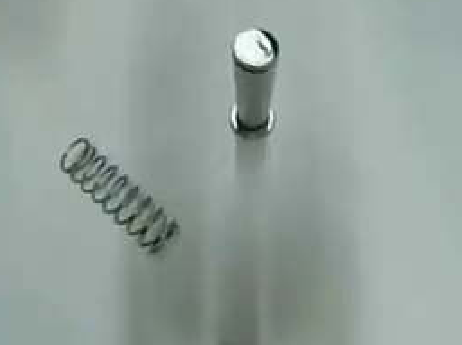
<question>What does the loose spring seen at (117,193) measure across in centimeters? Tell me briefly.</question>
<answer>Close to 1.9 cm.</answer>
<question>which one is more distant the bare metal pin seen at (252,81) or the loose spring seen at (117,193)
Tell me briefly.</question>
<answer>The loose spring, I'd say.</answer>
